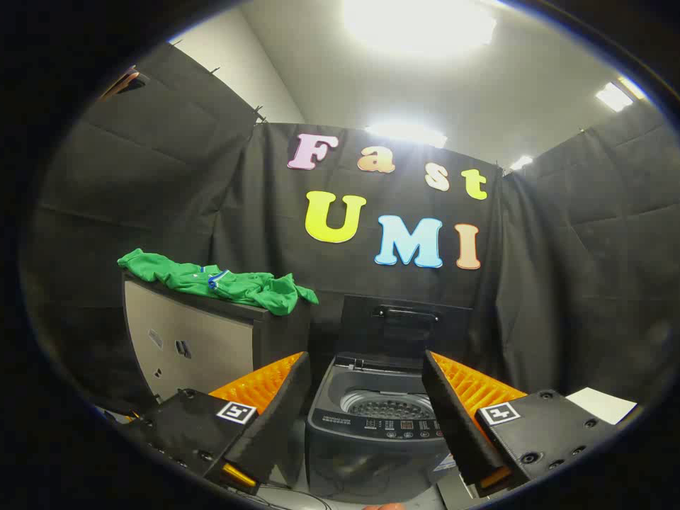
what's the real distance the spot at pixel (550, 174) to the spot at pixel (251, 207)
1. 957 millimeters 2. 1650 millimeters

2

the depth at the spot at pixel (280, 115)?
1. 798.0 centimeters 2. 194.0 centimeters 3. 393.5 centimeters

2

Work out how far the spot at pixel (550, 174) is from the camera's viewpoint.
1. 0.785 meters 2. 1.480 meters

1

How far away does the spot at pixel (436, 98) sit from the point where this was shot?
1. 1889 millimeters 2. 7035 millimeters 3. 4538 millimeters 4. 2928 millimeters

1

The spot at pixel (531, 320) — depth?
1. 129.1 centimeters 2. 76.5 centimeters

2

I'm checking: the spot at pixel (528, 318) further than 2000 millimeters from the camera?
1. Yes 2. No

2

